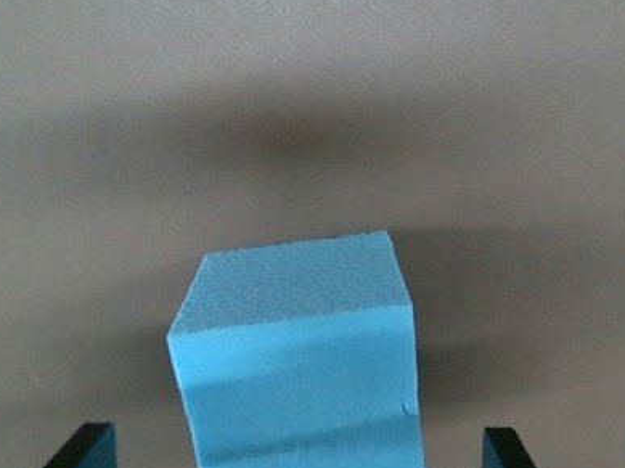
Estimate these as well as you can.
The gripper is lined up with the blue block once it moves 0.002 m left and 0.031 m up.
